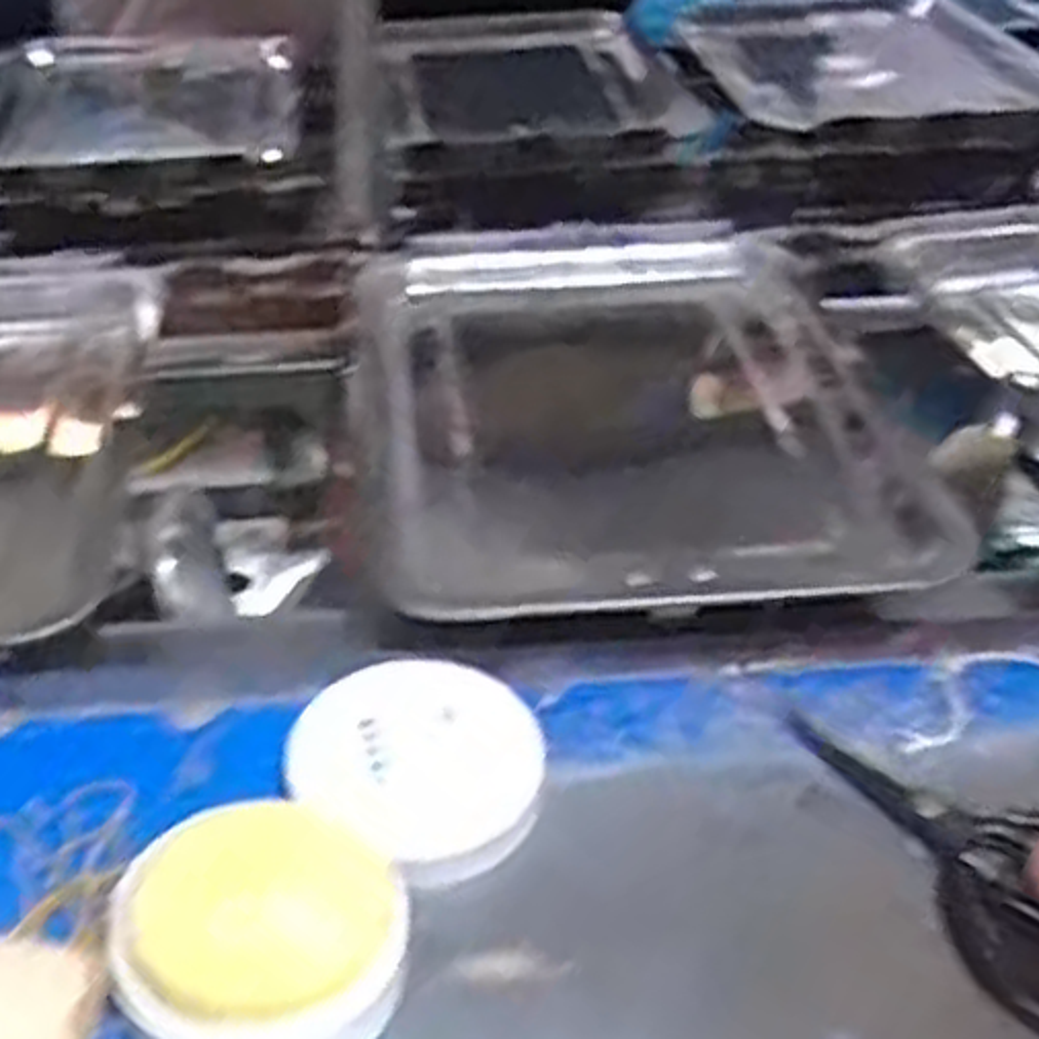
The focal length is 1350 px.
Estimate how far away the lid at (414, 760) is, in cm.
54.9
